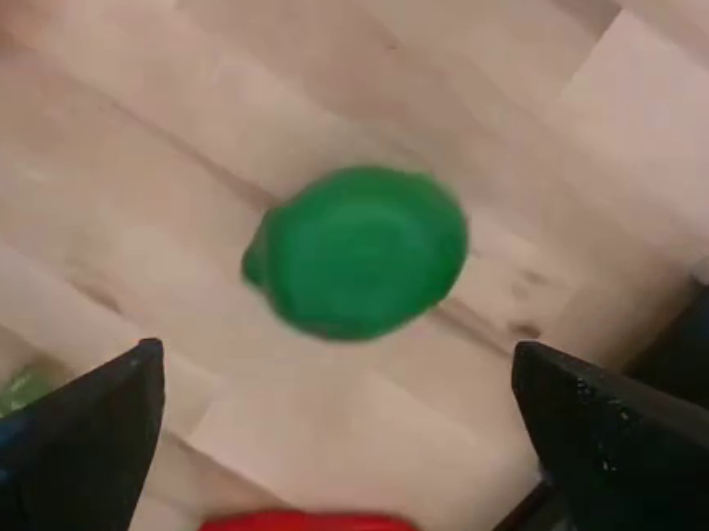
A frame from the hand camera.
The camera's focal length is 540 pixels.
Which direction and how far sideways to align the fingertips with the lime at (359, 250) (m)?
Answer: Right by 0.011 meters.
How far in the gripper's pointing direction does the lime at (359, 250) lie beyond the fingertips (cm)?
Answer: 8.1 centimeters.
